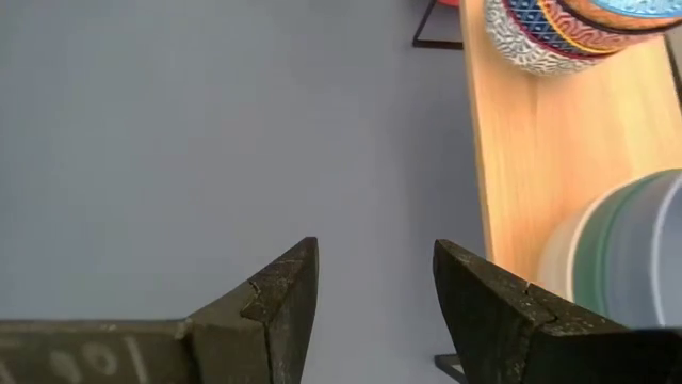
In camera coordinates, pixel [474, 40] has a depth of 31.4 centimeters.
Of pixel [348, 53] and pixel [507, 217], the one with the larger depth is pixel [348, 53].
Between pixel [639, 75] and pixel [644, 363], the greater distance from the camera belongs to pixel [639, 75].
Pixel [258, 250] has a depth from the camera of 40.1 centimeters.
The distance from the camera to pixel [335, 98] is 45.6 centimeters.
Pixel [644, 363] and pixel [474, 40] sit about 33.0 centimeters from each other.
